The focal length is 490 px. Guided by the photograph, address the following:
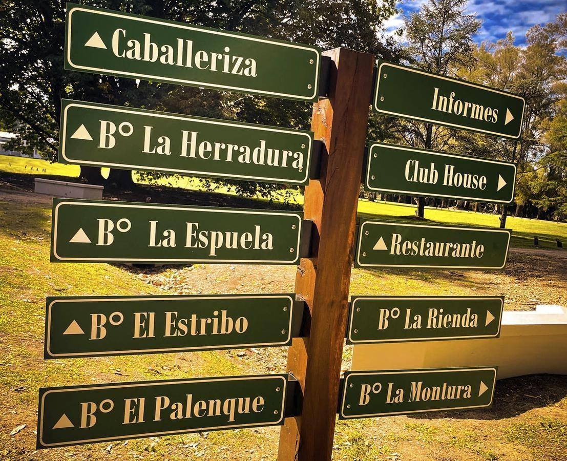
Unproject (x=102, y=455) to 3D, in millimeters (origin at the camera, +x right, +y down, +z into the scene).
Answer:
(-1383, 1713, 3701)

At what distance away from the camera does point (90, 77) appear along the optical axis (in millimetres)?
15164

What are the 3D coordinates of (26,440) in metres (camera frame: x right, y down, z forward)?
(-1.90, 1.56, 3.59)

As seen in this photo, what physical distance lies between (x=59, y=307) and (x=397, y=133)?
2841cm

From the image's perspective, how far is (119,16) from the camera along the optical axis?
2.11 metres

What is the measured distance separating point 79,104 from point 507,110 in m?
2.38

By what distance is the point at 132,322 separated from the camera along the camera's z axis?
88.2 inches

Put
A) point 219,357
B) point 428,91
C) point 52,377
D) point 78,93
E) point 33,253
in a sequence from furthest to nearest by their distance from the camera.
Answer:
point 78,93 → point 33,253 → point 219,357 → point 52,377 → point 428,91

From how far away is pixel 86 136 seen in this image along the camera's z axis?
210cm

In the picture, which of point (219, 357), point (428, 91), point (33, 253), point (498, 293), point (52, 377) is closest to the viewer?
point (428, 91)

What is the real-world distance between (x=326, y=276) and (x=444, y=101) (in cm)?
122

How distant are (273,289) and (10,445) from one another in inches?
215

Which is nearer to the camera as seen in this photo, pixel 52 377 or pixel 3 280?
pixel 52 377

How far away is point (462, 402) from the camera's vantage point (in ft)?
9.52

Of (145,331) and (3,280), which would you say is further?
(3,280)

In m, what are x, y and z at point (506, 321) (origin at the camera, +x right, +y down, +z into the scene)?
(2.64, 1.08, 5.73)

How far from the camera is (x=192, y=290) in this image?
9.55 meters

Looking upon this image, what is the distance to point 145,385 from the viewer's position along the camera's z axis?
7.50ft

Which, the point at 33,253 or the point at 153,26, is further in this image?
the point at 33,253

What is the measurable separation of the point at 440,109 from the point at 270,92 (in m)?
1.01

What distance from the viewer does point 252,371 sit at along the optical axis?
602 centimetres

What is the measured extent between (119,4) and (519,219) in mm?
41328

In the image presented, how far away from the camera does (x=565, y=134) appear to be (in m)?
21.6
